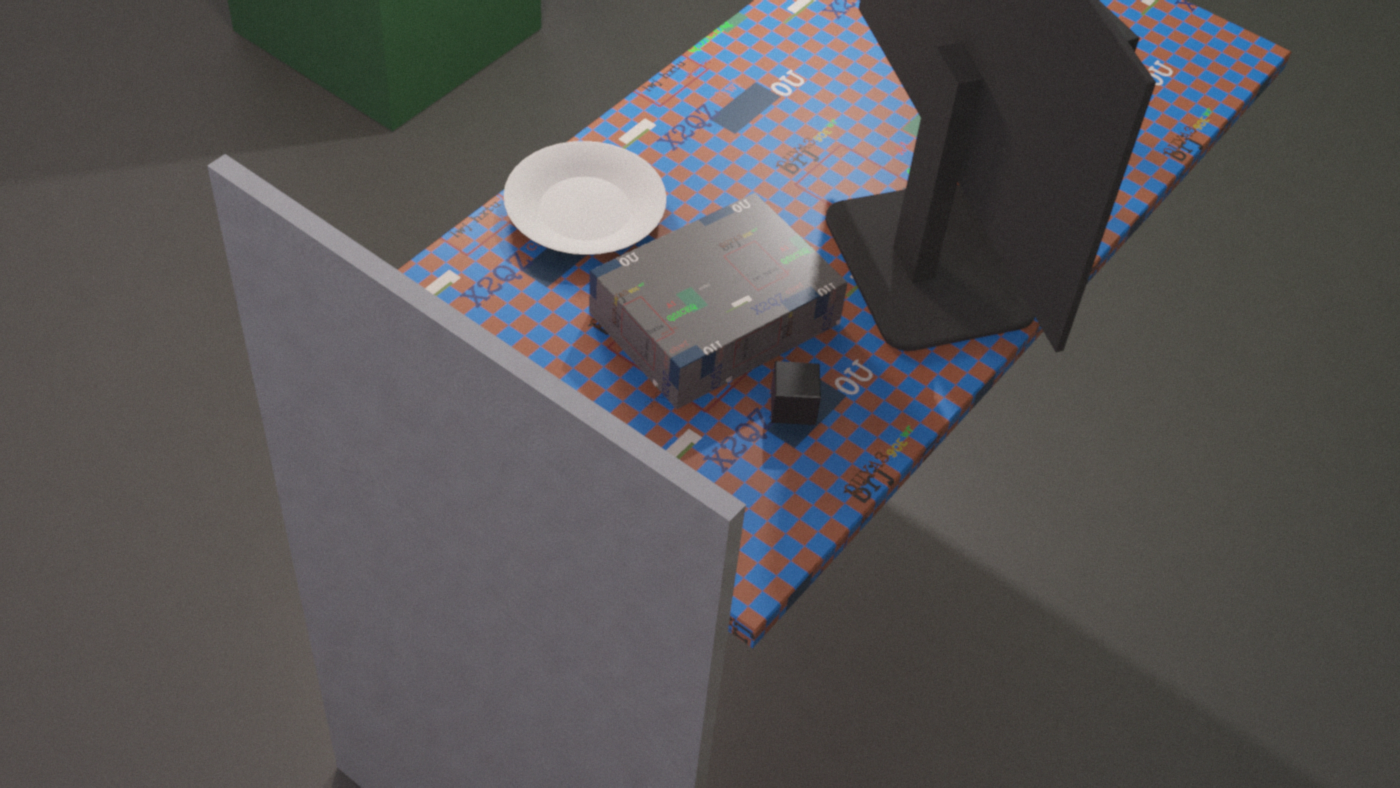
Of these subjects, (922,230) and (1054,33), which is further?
(922,230)

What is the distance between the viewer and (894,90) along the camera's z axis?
6.556 ft

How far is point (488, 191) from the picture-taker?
304.1 cm

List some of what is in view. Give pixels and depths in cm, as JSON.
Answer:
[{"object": "monitor", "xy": [1016, 157], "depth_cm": 155.1}, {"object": "cube", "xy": [795, 393], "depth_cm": 163.4}]

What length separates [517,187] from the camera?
6.003 ft

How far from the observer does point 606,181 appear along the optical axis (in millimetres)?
1863

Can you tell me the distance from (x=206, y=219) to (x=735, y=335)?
5.238ft

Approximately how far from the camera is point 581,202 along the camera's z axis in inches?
72.43

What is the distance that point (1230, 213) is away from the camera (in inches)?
123.09

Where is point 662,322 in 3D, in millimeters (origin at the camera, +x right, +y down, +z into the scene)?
(-37, -70, 1656)

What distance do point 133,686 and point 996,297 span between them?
4.421ft

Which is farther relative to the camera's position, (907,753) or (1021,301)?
(907,753)

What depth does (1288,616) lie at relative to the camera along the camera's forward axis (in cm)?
256.5

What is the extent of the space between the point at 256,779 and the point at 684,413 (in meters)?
0.99

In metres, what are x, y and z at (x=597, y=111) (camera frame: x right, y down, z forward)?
(-0.193, -0.531, 3.196)

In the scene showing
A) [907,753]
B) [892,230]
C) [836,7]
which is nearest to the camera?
[892,230]

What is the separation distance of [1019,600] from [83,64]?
1.99 metres

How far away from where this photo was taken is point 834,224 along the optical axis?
1834 mm
